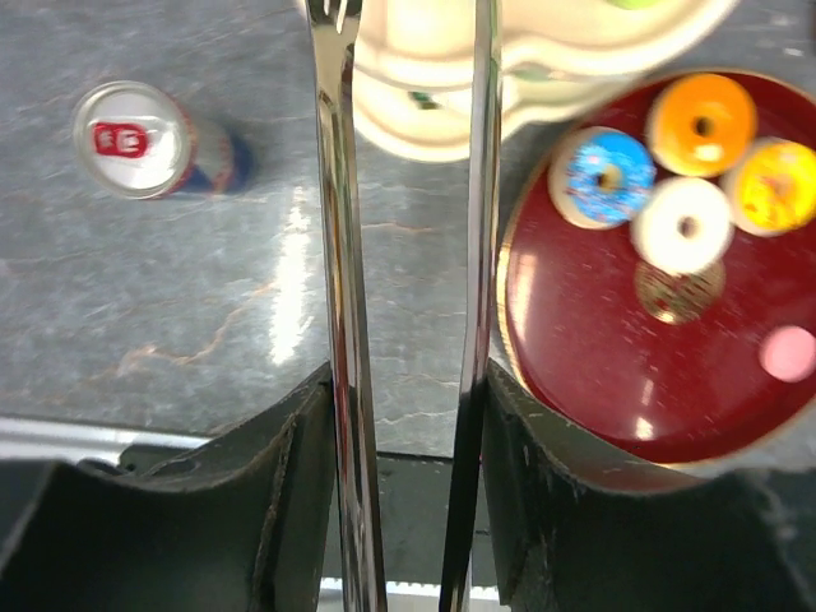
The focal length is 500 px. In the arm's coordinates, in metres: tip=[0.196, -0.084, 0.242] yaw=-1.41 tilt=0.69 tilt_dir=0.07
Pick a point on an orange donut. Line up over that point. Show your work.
Orange donut: at (701, 128)
Going straight down, the gripper lands at: (389, 279)
Gap right in the picture: about 0.218 m
Gap up in the picture: about 0.108 m
Picture right, in the arm's axes = (cos(yaw), sin(yaw)) = (cos(-1.41), sin(-1.41)) = (0.160, -0.987)
Picture up, in the arm's axes = (-sin(yaw), cos(yaw)) = (0.987, 0.160)
Move = gap right * picture right + gap up * picture up = 0.218 * (0.160, -0.987) + 0.108 * (0.987, 0.160) = (0.141, -0.198) m
Target = tip + move = (0.196, -0.084) + (0.141, -0.198) = (0.337, -0.282) m
Distance to move = sqrt(0.141^2 + (-0.198)^2) = 0.243 m
Lined up already (within 0.02 m)? 0.243 >= 0.02, so no
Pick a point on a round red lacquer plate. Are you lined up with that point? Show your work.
Round red lacquer plate: at (678, 392)
Going straight down, the gripper lands at: (389, 279)
Gap right in the picture: about 0.239 m
Gap up in the picture: about -0.096 m
Picture right, in the arm's axes = (cos(yaw), sin(yaw)) = (cos(-1.41), sin(-1.41)) = (0.160, -0.987)
Picture up, in the arm's axes = (-sin(yaw), cos(yaw)) = (0.987, 0.160)
Move = gap right * picture right + gap up * picture up = 0.239 * (0.160, -0.987) + (-0.096) * (0.987, 0.160) = (-0.057, -0.251) m
Target = tip + move = (0.196, -0.084) + (-0.057, -0.251) = (0.139, -0.335) m
Distance to move = sqrt((-0.057)^2 + (-0.251)^2) = 0.257 m
Lined up (within 0.02 m)? 0.257 >= 0.02, so no
